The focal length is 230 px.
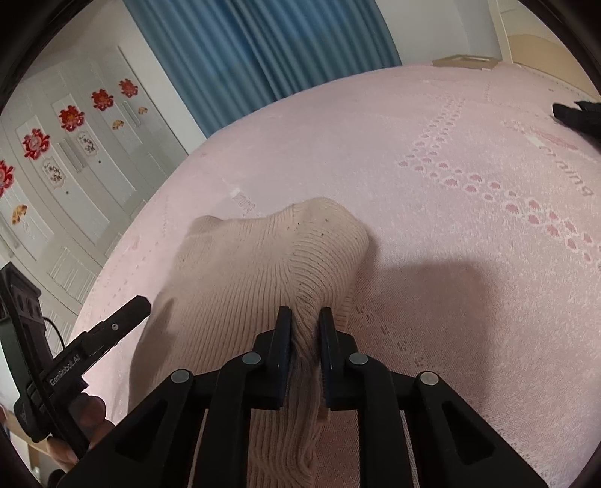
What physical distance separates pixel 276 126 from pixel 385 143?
469 millimetres

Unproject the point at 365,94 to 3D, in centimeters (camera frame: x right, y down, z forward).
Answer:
(19.4, -51.3, 59.2)

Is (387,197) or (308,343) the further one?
(387,197)

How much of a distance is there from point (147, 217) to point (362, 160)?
73.2 cm

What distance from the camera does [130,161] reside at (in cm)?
144.1

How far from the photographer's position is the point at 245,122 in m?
1.04

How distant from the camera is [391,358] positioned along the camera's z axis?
0.446 ft

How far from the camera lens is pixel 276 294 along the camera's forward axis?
0.13 meters

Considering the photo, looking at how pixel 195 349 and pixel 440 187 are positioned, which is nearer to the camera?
pixel 195 349

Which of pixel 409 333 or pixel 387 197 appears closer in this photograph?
pixel 409 333

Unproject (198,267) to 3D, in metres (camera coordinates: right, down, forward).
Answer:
(-0.100, 0.011, 0.203)

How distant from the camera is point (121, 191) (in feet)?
4.45

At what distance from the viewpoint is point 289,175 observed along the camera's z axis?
0.37 m

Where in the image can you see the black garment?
[579, 113]

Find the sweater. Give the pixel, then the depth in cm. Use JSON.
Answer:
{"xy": [244, 270], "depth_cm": 16.4}

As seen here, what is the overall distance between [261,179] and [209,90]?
6.365ft

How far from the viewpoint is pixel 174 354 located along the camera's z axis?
0.449 feet

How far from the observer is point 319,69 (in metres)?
1.43

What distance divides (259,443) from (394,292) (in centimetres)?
13.8
